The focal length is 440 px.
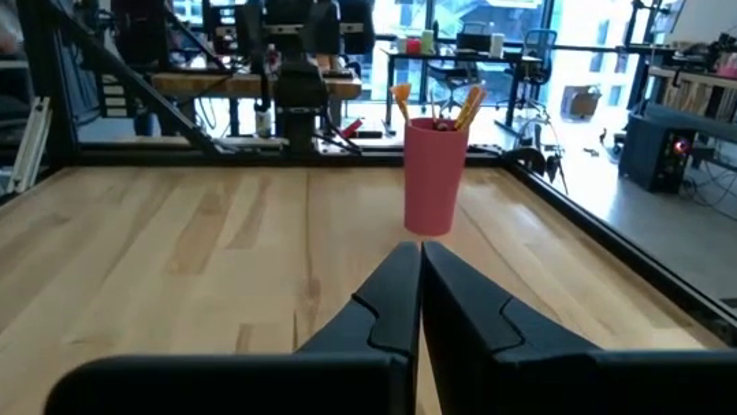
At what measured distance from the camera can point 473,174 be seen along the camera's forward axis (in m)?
0.760

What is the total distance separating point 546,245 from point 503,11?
4880mm

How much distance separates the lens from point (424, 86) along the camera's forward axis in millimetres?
4819

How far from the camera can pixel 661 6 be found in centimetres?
385.8

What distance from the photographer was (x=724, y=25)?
12.001ft

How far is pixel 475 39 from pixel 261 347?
15.363ft

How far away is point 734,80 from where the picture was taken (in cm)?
276.8

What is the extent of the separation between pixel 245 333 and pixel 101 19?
1885 mm

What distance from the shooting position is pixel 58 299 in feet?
1.294

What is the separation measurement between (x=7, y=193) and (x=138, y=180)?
0.504 feet

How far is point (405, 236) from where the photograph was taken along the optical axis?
533 millimetres

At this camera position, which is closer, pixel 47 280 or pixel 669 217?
pixel 47 280

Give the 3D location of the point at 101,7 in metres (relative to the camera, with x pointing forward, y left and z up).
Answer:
(1.788, 1.074, 0.807)

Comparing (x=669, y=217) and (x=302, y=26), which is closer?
(x=302, y=26)

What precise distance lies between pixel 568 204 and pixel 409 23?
4.613 m

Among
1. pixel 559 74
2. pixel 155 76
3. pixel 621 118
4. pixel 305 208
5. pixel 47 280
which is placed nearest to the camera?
pixel 47 280

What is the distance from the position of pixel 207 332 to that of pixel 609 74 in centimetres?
543.1

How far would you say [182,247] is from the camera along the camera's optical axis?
0.488 metres

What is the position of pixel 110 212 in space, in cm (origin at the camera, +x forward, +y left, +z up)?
(55.7, 31.7, -0.6)

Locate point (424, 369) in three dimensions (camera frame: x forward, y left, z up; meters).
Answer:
(0.333, -0.042, -0.119)

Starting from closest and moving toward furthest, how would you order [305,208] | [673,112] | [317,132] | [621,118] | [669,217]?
1. [305,208]
2. [317,132]
3. [669,217]
4. [673,112]
5. [621,118]

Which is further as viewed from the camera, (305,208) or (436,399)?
(305,208)

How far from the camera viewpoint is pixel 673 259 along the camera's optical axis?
2317 mm
